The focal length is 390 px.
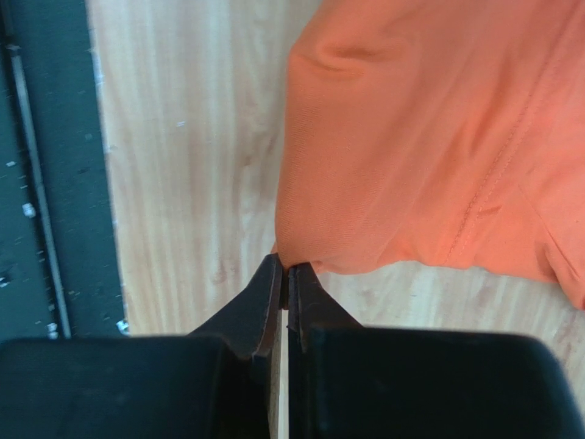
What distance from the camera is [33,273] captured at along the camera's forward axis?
209 mm

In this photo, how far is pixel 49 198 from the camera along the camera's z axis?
0.217 meters

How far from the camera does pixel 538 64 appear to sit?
0.247 meters

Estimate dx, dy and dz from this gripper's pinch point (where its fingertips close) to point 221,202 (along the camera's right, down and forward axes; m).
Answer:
(-0.037, -0.027, 0.076)

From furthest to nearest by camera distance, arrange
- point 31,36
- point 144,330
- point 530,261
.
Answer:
1. point 530,261
2. point 144,330
3. point 31,36

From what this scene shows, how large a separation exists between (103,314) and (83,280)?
0.089 feet

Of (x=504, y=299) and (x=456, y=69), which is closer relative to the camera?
(x=456, y=69)

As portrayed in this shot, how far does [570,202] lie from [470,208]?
0.088 meters

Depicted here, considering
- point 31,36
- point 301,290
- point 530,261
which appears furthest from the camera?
point 530,261

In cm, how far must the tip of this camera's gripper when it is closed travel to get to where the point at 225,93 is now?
10.4

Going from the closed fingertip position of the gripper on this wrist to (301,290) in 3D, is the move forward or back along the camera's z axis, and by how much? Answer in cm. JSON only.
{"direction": "back", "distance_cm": 4.4}

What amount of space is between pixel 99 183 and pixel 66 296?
7.7 cm

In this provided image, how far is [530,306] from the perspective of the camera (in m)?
0.331

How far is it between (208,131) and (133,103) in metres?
0.039

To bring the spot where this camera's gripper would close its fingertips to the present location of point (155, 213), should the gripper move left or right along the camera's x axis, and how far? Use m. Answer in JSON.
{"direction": "left", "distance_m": 0.072}

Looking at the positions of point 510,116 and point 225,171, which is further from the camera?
point 510,116

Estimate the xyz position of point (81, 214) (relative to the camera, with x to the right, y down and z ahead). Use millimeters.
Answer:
(-122, -3, 224)

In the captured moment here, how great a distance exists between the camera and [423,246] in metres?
0.272

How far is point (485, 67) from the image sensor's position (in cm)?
23.7

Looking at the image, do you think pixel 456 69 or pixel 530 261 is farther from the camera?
pixel 530 261

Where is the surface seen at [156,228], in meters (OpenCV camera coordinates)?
(-0.077, 0.005, 0.221)

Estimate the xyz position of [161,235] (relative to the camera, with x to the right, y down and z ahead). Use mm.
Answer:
(-75, 9, 223)

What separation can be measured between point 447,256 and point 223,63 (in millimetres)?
199

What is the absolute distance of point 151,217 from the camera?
0.218 metres

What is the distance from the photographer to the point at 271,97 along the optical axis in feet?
0.696

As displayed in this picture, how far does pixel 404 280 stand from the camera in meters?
0.284

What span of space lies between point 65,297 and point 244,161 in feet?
0.463
